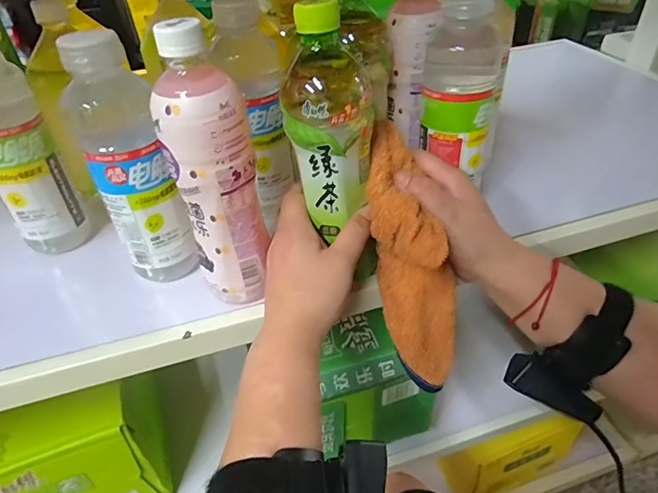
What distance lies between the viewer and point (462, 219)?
35.0 cm

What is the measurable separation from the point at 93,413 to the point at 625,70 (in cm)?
92.6

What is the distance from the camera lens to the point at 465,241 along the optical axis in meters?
0.351

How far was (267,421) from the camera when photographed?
0.266 meters

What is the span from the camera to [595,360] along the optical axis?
346 mm

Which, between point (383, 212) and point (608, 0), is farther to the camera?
point (608, 0)

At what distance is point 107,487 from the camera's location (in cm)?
52.7

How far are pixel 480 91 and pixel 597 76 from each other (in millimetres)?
554

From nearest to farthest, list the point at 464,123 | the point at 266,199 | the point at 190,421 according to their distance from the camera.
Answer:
the point at 464,123, the point at 266,199, the point at 190,421

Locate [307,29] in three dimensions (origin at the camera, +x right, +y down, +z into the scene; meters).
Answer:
(-0.014, -0.140, 0.289)

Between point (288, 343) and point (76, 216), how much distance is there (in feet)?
0.950

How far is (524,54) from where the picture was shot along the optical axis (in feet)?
2.786

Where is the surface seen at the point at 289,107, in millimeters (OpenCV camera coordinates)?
(-27, -95, 307)

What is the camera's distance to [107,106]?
0.324m

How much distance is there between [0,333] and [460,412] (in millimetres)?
623

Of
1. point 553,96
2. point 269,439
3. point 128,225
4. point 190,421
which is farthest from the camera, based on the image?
point 553,96

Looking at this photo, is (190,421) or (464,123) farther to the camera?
(190,421)

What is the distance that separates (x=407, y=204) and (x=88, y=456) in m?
0.439

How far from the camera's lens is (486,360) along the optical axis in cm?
71.8

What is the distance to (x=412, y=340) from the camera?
37.6 cm

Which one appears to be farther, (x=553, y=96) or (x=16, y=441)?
(x=553, y=96)

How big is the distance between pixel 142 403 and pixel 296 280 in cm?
43.9

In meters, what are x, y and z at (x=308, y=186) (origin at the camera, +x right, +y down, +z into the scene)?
(-0.015, -0.046, 0.346)
